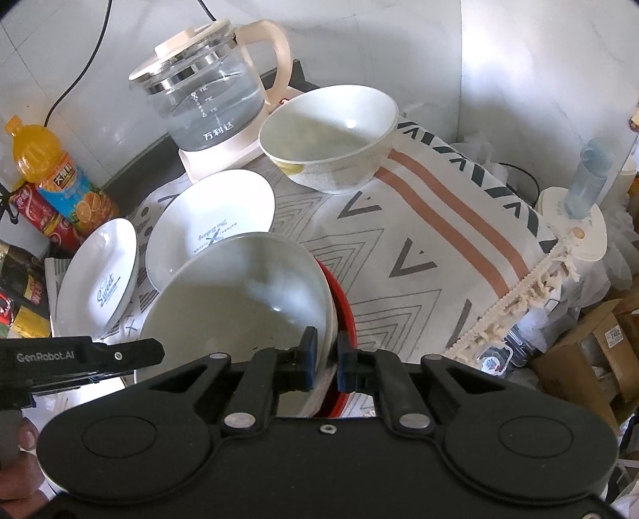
Need depth of the spot at column 366, row 34 from the camera. [cm]
51.3 centimeters
How far does the camera sit from the spot at column 406, row 384? [cm]
7.3 centimeters
Is the spot at column 522, row 222 at a shallower depth than the spot at column 157, row 105?
yep
What's farther from the viewpoint: the spot at column 255, row 100 or the spot at column 348, row 175?
the spot at column 255, row 100
I'd like to know the distance between the spot at column 157, row 105 and the spot at column 348, row 175. [cm]
27.1 centimeters
What's the distance from my viewpoint to the spot at column 410, row 240? [cm]
27.9 centimeters
How far would I have to move to get from the spot at column 410, row 240 to the spot at column 522, row 222 in a straight line? [cm]
12.5 centimeters
